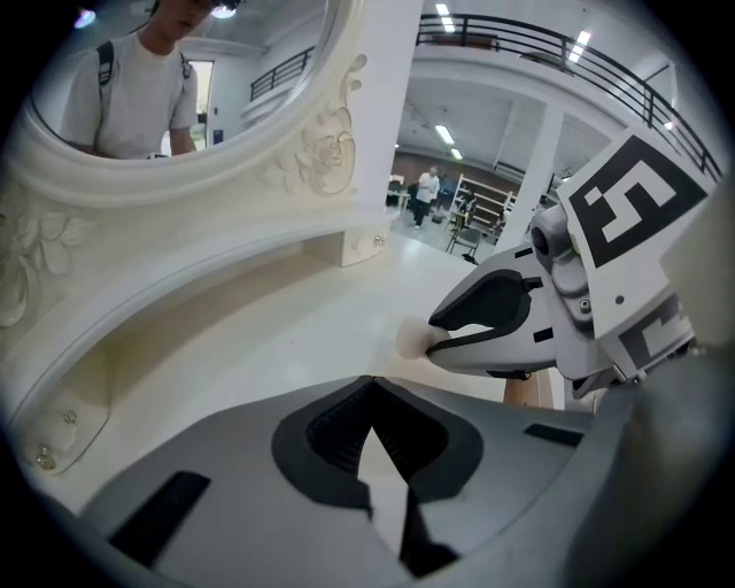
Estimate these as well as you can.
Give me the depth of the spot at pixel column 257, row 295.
0.223 m

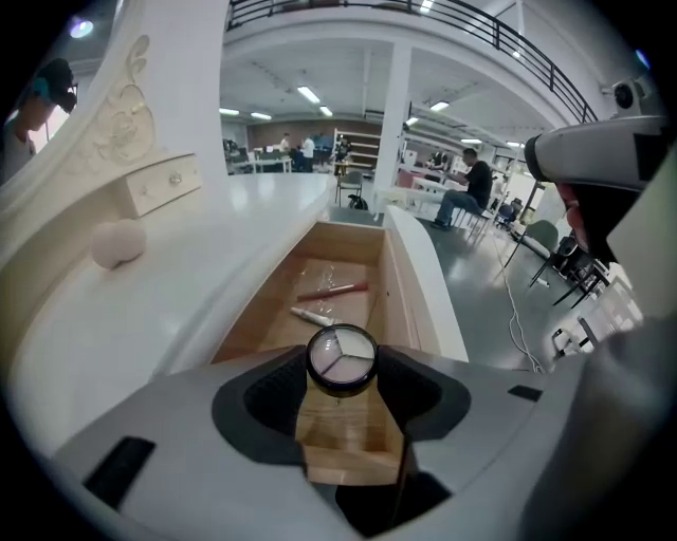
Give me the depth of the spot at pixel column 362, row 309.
0.234 m

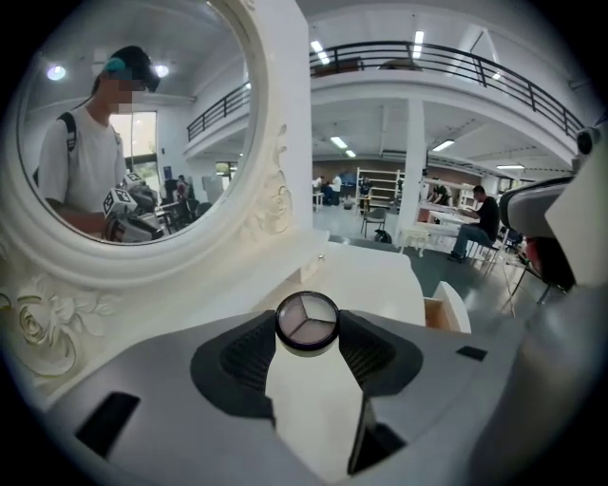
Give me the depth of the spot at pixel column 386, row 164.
4.207 m

